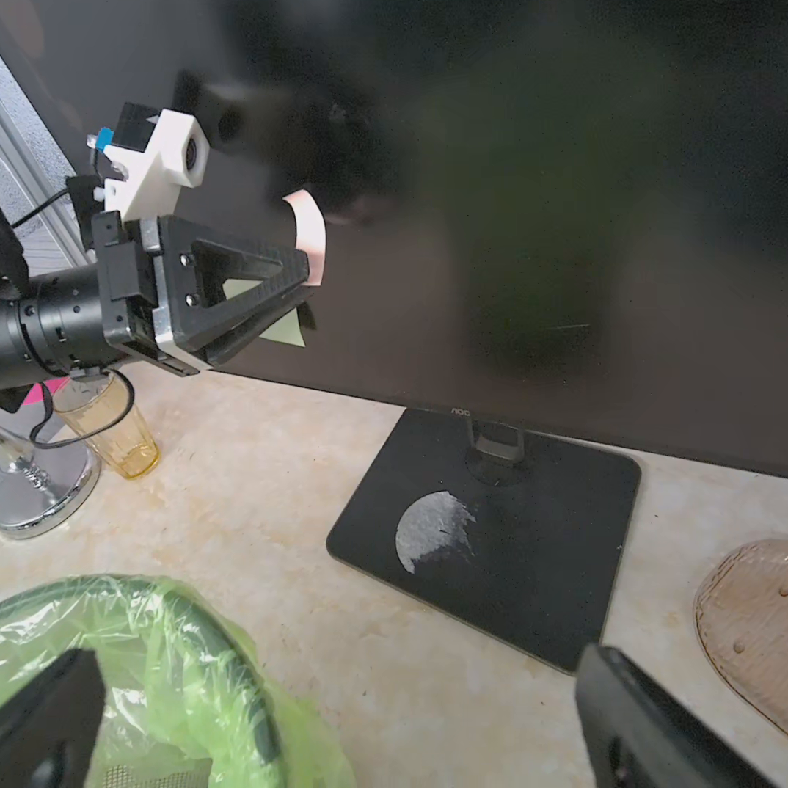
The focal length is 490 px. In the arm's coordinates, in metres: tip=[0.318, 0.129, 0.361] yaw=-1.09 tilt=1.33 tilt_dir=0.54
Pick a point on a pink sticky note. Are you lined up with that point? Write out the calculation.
Pink sticky note: at (309, 232)
Going straight down, the gripper lands: below the image
Offset right in the image ≈ -0.032 m
Offset up in the image ≈ 0.241 m
Image right, in the arm's axes = (cos(yaw), sin(yaw)) = (cos(-1.09), sin(-1.09)) = (0.462, -0.887)
Image up, in the arm's axes = (-sin(yaw), cos(yaw)) = (0.887, 0.462)
Move = offset right × image right + offset up × image up = -0.032 × (0.462, -0.887) + 0.241 × (0.887, 0.462) = (0.199, 0.140) m
New position = tip + move = (0.318, 0.129) + (0.199, 0.140) = (0.517, 0.269) m
Distance to move = √(0.199² + 0.140²) = 0.243 m
Lined up (within 0.02 m)? 0.243 ≥ 0.02, so no
